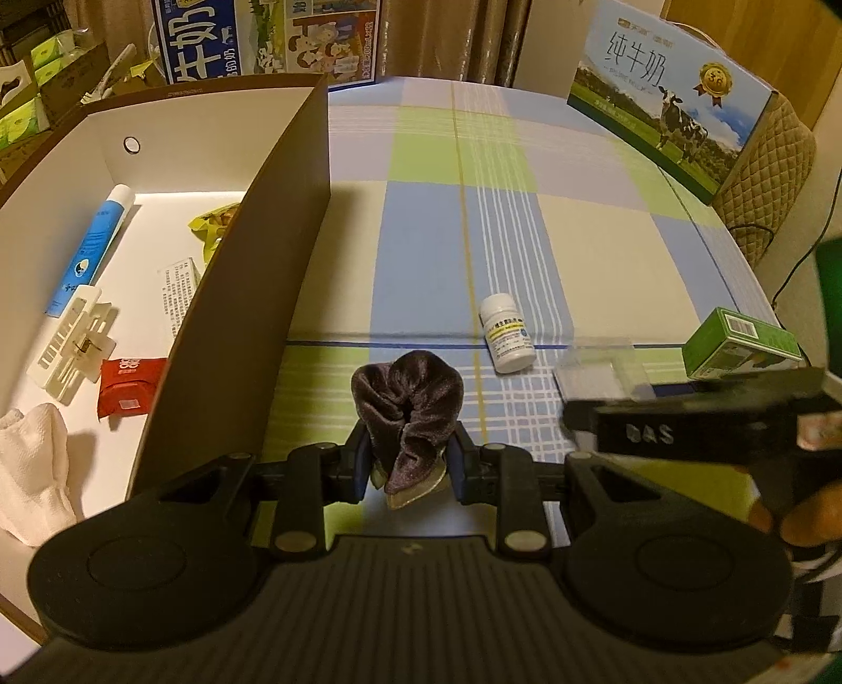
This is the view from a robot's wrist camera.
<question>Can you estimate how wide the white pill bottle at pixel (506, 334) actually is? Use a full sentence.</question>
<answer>Measured across, the white pill bottle at pixel (506, 334) comes to 2.6 cm.</answer>
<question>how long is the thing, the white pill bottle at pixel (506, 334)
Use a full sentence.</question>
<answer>Based on the photo, the length of the white pill bottle at pixel (506, 334) is estimated at 5.2 cm.</answer>
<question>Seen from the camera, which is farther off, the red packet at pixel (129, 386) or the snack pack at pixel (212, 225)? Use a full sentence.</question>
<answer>Of the red packet at pixel (129, 386) and the snack pack at pixel (212, 225), the one farther from the camera is the snack pack.</answer>
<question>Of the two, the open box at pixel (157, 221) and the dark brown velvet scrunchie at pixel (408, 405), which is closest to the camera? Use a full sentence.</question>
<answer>Of the two, the open box at pixel (157, 221) and the dark brown velvet scrunchie at pixel (408, 405), the one nearest the camera is the dark brown velvet scrunchie.</answer>
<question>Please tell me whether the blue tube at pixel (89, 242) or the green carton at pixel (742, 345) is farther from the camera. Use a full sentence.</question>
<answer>Between the blue tube at pixel (89, 242) and the green carton at pixel (742, 345), the object deeper in the scene is the blue tube.</answer>
